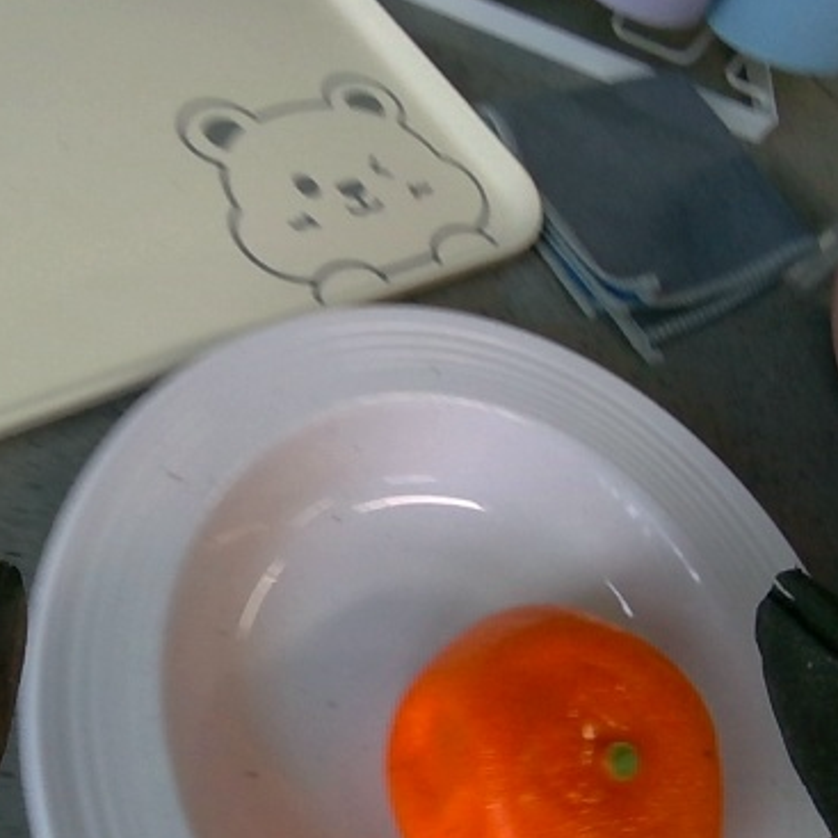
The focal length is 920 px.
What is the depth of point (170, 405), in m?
0.233
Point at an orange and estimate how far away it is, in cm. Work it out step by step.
Position in the image: (549, 754)
Edge pixels: (387, 771), (720, 771)
Apparent span = 720 - 387 = 333 px
Physical span ≈ 7.0 cm
Depth = focal length * physical span / apparent span = 920 * 7.0 / 333 = 19.3 cm
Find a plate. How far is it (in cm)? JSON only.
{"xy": [352, 482], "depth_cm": 26.2}
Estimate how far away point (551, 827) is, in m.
0.174
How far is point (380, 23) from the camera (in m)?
0.406
